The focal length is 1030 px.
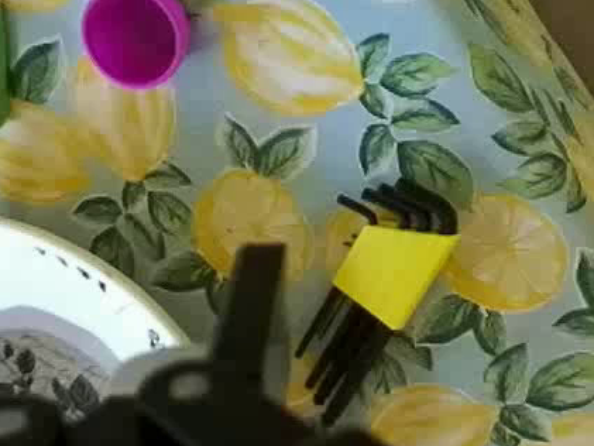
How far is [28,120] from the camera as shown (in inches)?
25.66

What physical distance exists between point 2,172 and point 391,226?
253mm

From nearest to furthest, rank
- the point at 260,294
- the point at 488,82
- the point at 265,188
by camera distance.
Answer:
1. the point at 260,294
2. the point at 488,82
3. the point at 265,188

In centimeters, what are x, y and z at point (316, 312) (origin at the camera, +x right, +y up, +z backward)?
(1.3, -5.6, -65.8)

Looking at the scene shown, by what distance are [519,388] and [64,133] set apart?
0.323m

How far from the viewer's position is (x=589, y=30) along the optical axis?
1.296 m

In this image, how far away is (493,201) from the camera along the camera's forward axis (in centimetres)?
59.3

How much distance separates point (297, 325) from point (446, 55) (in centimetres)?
20.6

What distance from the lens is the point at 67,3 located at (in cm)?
61.0

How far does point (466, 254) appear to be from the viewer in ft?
2.010

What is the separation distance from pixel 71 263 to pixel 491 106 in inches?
10.38

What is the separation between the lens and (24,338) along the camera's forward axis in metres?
0.710

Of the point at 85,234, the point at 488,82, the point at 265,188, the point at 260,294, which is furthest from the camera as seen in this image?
the point at 85,234

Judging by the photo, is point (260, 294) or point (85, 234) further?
point (85, 234)

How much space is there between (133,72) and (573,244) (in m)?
0.270

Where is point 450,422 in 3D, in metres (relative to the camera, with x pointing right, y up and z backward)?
(0.099, -0.127, -0.666)

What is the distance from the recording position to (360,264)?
62.2cm

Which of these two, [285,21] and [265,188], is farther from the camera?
[265,188]

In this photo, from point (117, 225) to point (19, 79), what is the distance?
0.108 m

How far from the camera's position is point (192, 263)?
0.667m

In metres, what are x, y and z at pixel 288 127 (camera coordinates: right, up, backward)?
(-0.005, 0.056, -0.608)

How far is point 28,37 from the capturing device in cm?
62.6
